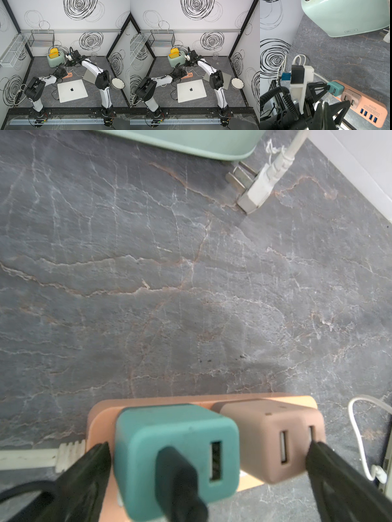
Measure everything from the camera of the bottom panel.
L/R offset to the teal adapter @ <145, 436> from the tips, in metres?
0.020m to the left
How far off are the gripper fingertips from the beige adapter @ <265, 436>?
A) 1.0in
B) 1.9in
A
